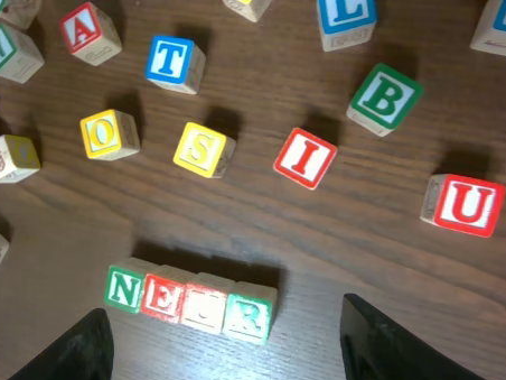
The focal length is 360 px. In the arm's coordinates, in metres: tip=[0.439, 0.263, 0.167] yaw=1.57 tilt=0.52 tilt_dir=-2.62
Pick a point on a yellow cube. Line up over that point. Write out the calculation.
Yellow cube: pixel (204, 151)
Spot straight below the gripper: (283, 253)
Offset right in the image ≈ -0.048 m
Offset up in the image ≈ 0.070 m
Image right, in the arm's axes = (cos(yaw), sin(yaw)) = (cos(1.57), sin(1.57)) = (0.001, 1.000)
Image up, in the arm's axes = (-sin(yaw), cos(yaw)) = (-1.000, 0.001)
Move = offset right × image right + offset up × image up = -0.048 × (0.001, 1.000) + 0.070 × (-1.000, 0.001) = (-0.070, -0.048) m
Goal = tip + move = (0.439, 0.263) + (-0.070, -0.048) = (0.369, 0.215) m
Distance to move = √((-0.070)² + (-0.048)²) = 0.085 m
Lined up before moving (within 0.02 m)? 0.085 ≥ 0.02, so no
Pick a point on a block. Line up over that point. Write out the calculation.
Block: pixel (306, 156)
Spot straight below the gripper: (283, 253)
Offset right in the image ≈ 0.018 m
Offset up in the image ≈ 0.064 m
Image right, in the arm's axes = (cos(yaw), sin(yaw)) = (cos(1.57), sin(1.57)) = (0.001, 1.000)
Image up, in the arm's axes = (-sin(yaw), cos(yaw)) = (-1.000, 0.001)
Move = offset right × image right + offset up × image up = 0.018 × (0.001, 1.000) + 0.064 × (-1.000, 0.001) = (-0.064, 0.018) m
Goal = tip + move = (0.439, 0.263) + (-0.064, 0.018) = (0.375, 0.281) m
Distance to move = √((-0.064)² + 0.018²) = 0.066 m
Lined up before moving (within 0.02 m)? 0.066 ≥ 0.02, so no
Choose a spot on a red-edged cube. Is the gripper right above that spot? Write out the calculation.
Red-edged cube: pixel (462, 200)
Spot straight below the gripper: (283, 253)
Offset right in the image ≈ 0.103 m
Offset up in the image ≈ 0.037 m
Image right, in the arm's axes = (cos(yaw), sin(yaw)) = (cos(1.57), sin(1.57)) = (0.001, 1.000)
Image up, in the arm's axes = (-sin(yaw), cos(yaw)) = (-1.000, 0.001)
Move = offset right × image right + offset up × image up = 0.103 × (0.001, 1.000) + 0.037 × (-1.000, 0.001) = (-0.037, 0.103) m
Goal = tip + move = (0.439, 0.263) + (-0.037, 0.103) = (0.402, 0.366) m
Distance to move = √((-0.037)² + 0.103²) = 0.109 m
Lined up (within 0.02 m)? 0.109 ≥ 0.02, so no
